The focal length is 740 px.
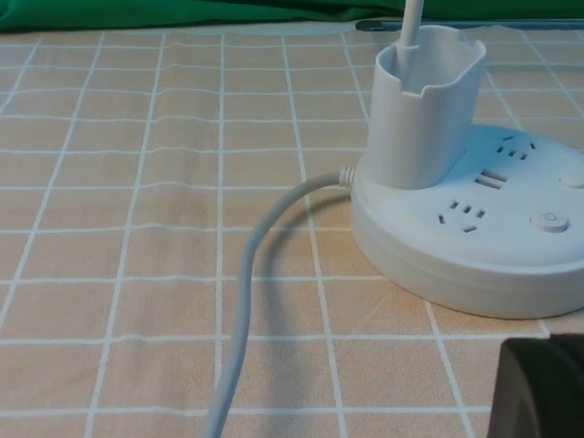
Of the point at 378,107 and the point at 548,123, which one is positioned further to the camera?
the point at 548,123

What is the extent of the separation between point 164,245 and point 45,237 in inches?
2.39

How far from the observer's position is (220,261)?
0.365m

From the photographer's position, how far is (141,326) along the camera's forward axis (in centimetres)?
32.8

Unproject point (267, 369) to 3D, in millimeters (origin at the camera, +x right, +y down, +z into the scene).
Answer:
(-10, 63, 312)

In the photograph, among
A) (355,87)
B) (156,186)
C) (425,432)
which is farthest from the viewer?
(355,87)

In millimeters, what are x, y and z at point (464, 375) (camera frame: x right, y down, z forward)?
(72, 65, 314)

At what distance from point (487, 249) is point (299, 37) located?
1.002 feet

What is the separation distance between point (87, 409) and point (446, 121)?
20.3cm

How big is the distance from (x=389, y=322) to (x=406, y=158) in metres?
0.080

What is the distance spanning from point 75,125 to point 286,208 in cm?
16.0

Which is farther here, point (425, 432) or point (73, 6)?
point (73, 6)

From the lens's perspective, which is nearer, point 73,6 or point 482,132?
point 482,132

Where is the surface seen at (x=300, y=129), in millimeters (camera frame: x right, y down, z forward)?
(5, -57, 472)

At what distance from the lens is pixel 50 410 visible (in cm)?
29.1

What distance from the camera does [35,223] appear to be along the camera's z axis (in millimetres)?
385

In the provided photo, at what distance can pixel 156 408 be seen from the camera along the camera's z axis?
0.964 feet

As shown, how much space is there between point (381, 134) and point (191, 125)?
0.153m

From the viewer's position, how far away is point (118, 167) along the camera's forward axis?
429mm

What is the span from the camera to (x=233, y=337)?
315mm

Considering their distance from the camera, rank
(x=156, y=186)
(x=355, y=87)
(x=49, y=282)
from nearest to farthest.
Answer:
(x=49, y=282)
(x=156, y=186)
(x=355, y=87)

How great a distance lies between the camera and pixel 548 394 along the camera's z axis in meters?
0.100

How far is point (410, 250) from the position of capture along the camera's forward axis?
34.5 centimetres
